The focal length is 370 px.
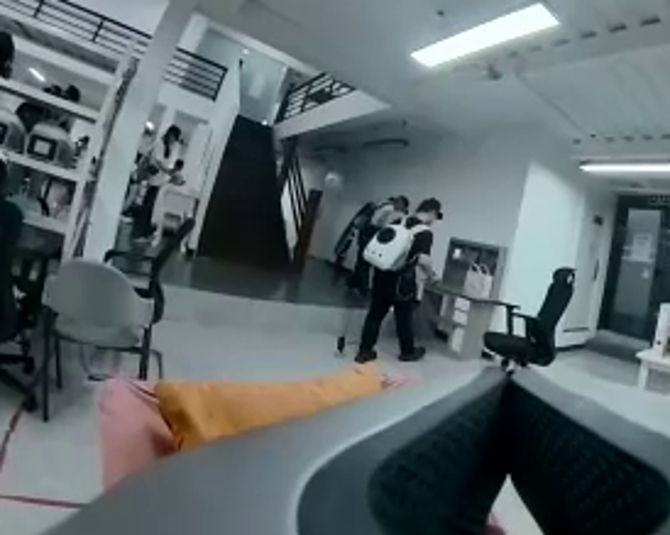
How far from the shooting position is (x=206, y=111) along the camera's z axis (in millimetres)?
7840

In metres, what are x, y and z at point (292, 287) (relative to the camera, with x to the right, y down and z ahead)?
(-0.509, 0.234, 4.765)

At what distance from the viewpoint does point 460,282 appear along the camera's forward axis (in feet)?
14.01

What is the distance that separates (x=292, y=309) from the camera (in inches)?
159.41

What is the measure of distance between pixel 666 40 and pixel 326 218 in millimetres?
6269

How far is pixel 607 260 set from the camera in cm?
447.3

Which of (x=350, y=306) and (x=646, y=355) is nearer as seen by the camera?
(x=646, y=355)

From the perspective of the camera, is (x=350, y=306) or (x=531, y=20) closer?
(x=531, y=20)

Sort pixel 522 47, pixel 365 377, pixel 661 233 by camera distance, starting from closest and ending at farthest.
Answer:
pixel 365 377 < pixel 522 47 < pixel 661 233

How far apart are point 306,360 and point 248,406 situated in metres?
2.88

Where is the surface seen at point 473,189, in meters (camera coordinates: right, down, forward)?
(1.643, -0.950, 4.278)

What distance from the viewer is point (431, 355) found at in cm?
384.6

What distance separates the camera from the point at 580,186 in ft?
13.16

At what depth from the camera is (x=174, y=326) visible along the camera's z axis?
11.344ft

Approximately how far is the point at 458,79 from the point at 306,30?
155.8 cm

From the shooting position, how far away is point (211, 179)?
529.0 centimetres

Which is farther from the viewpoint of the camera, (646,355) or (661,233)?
(661,233)

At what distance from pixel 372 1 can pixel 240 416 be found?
2953mm

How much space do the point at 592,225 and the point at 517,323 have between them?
78.51 inches

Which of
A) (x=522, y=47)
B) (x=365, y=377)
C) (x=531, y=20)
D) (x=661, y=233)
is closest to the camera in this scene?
(x=365, y=377)

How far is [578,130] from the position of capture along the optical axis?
338.1 cm

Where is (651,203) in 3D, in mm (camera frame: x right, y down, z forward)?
(4361, -772, 3842)

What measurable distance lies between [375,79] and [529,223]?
237.6cm
